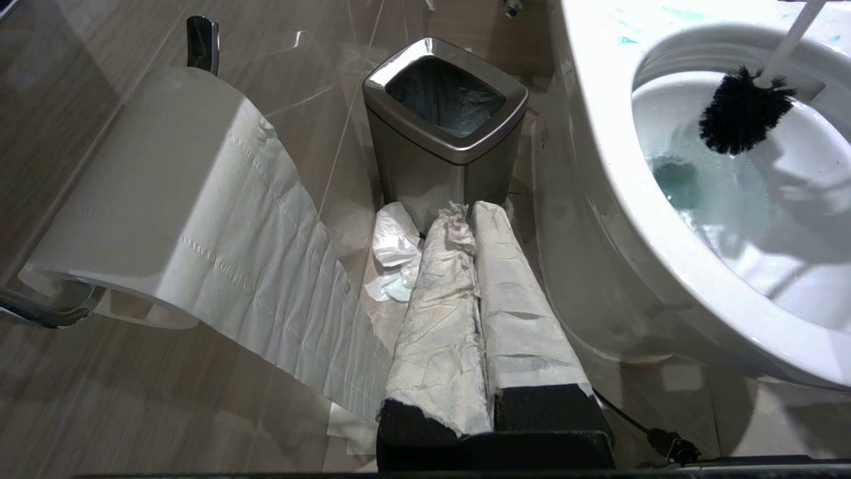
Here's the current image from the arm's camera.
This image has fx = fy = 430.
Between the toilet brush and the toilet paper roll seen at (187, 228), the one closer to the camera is the toilet paper roll.
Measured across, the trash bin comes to 25.9 cm.
